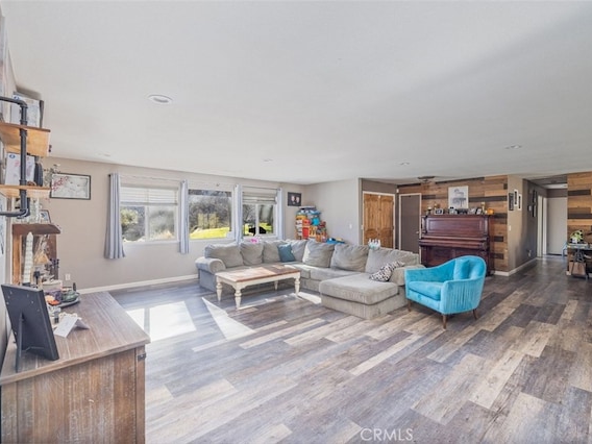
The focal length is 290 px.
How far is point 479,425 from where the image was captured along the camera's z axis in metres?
1.92

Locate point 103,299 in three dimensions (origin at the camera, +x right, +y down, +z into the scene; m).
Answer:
(-1.55, 0.63, 2.47)

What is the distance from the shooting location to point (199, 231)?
6.94 metres

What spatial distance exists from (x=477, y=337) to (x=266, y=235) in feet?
18.6

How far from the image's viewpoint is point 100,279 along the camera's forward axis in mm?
5620

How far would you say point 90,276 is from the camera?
553 cm

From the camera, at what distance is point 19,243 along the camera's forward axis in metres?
2.19

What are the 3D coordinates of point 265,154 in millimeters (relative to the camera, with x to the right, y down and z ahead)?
(-472, -1058, 4651)

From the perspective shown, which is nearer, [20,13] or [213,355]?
[20,13]

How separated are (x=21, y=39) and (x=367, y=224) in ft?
23.3

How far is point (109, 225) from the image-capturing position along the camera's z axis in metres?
5.60

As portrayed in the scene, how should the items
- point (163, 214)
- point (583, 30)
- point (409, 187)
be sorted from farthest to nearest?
point (409, 187) → point (163, 214) → point (583, 30)

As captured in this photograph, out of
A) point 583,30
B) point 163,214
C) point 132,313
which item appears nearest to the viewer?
point 583,30

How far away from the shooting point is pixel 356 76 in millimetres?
2083

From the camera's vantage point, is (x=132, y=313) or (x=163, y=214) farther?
(x=163, y=214)

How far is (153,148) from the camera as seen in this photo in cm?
434

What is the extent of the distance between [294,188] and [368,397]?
674cm

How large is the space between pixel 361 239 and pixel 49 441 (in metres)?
6.84

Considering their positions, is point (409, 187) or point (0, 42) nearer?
point (0, 42)

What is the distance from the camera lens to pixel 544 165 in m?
5.30

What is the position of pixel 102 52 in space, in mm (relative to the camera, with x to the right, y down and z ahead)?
(-1185, -1043, 1874)

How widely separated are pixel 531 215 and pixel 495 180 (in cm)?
253

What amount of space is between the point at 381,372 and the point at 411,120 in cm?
246
